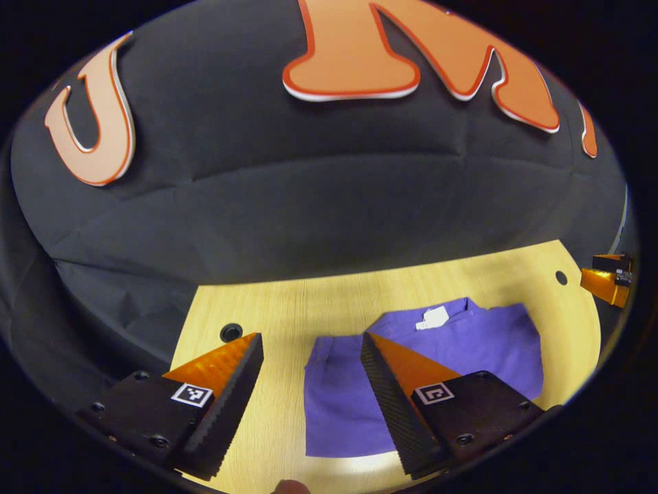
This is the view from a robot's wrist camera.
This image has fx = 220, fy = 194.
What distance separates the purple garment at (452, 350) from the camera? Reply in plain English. The depth is 305 millimeters.
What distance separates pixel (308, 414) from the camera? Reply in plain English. The depth is 254 millimeters.
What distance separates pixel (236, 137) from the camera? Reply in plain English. The depth is 184 millimeters.
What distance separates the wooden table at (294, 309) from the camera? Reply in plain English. The depth is 424 millimeters.
